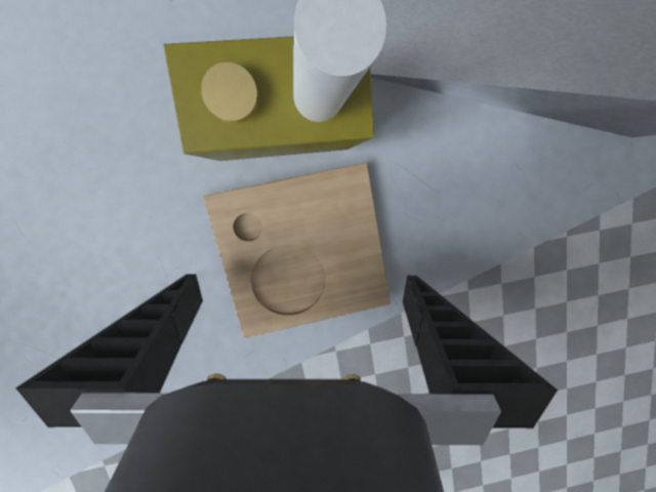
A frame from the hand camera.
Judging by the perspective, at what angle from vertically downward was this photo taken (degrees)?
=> about 14°
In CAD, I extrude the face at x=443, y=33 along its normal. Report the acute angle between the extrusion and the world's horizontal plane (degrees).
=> about 68°
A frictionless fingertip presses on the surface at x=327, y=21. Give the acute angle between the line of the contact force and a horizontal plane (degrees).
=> about 90°
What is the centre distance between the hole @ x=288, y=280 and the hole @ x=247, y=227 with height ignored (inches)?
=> about 1.4 in
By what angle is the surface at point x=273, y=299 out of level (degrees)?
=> about 0°
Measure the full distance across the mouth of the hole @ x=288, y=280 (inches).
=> about 1.5 in
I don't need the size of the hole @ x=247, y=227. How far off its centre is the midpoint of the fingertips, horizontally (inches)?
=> about 1.4 in
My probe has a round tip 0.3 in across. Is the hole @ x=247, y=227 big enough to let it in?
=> yes
